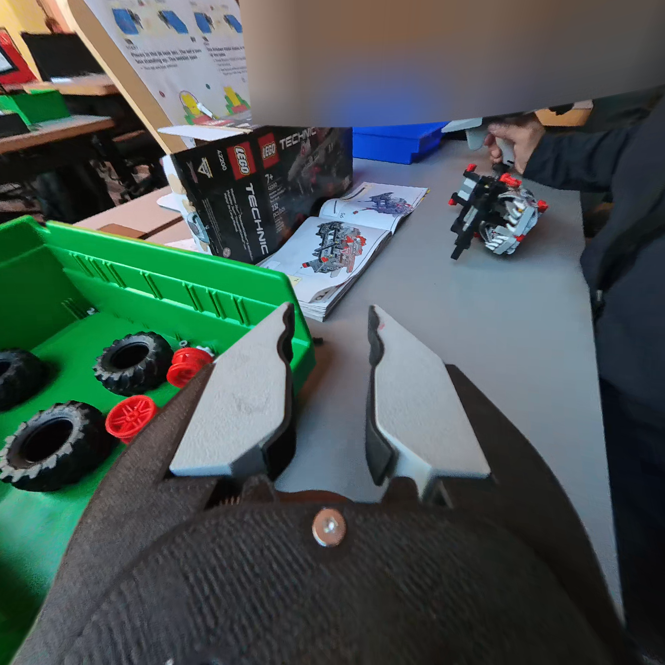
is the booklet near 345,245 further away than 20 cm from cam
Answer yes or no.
yes
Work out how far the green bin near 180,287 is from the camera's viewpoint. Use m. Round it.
0.22 m
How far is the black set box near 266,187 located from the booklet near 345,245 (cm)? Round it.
12 cm
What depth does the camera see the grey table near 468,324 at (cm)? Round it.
28 cm
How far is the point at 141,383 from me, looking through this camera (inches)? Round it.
9 in
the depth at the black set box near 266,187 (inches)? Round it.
13 in
